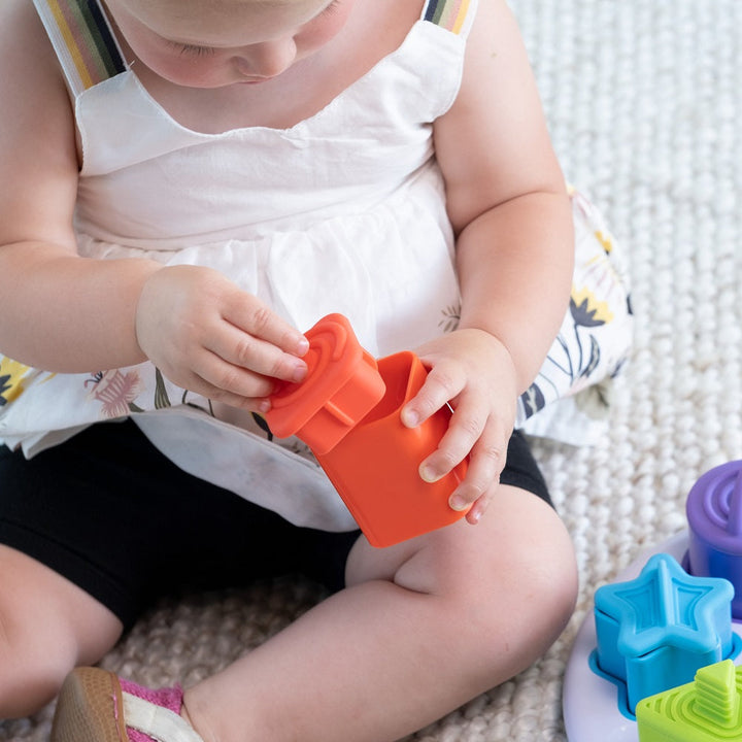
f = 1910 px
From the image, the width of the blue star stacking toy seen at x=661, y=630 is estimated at 6.8 centimeters.
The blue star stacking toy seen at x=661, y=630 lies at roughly 80.7 centimeters from the camera.
